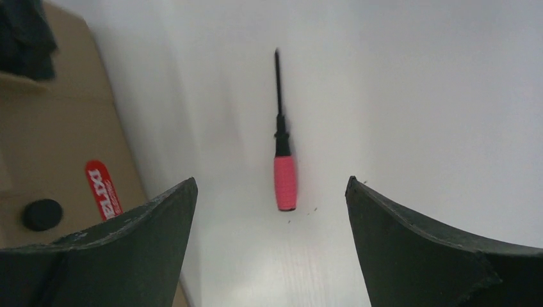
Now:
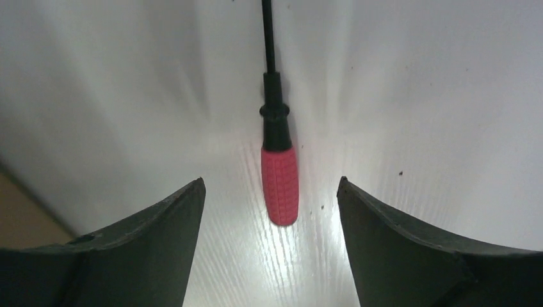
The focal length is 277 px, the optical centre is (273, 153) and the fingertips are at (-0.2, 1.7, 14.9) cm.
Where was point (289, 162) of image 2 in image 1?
[289, 164]
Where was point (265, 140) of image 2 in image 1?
[276, 151]
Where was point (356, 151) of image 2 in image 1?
[342, 164]
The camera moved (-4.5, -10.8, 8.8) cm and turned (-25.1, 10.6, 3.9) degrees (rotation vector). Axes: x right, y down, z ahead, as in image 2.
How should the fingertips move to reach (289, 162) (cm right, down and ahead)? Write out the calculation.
In image 1: (289, 164)
Lens distortion: small
With the camera's turn undone = (289, 164) rotated by (25.1, -10.6, -3.9) degrees = (232, 36)
Disparity in y = 36 - 162 = -126 px
Pixels from centre = 36 - 153 = -117 px
Depth = (focal length * move down - pixels from centre * move ahead) / disparity = (277 * (-10.8) - (-117) * 8.8) / (-126) = (-2991.6 - (-1029.6)) / (-126) = -1962 / (-126) = 15.6 cm
Right of the camera = (x - centre x) * depth / focal length = (289 - 273) * 15.6 / 277 = 0.9 cm
Down from the camera = (y - centre y) * depth / focal length = (162 - 153) * 15.6 / 277 = 0.5 cm
From the fingertips = (right, down, depth) - fingertips = (0.9, 0.5, 15.6) - (-0.2, 1.7, 14.9) = (1.1, -1.2, 0.7) cm
Between the fingers? maybe
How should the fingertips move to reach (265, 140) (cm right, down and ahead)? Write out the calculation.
In image 1: (276, 151)
Lens distortion: small
With the camera's turn undone = (276, 151) rotated by (25.1, -10.6, -3.9) degrees = (216, 21)
Disparity in y = 21 - 140 = -119 px
Pixels from centre = 21 - 153 = -132 px
Depth = (focal length * move down - pixels from centre * move ahead) / disparity = (277 * (-10.8) - (-132) * 8.8) / (-119) = (-2991.6 - (-1161.6)) / (-119) = -1830 / (-119) = 15.4 cm
Right of the camera = (x - centre x) * depth / focal length = (265 - 273) * 15.4 / 277 = -0.4 cm
Down from the camera = (y - centre y) * depth / focal length = (140 - 153) * 15.4 / 277 = -0.7 cm
From the fingertips = (right, down, depth) - fingertips = (-0.4, -0.7, 15.4) - (-0.2, 1.7, 14.9) = (-0.2, -2.4, 0.5) cm
Between the fingers? no
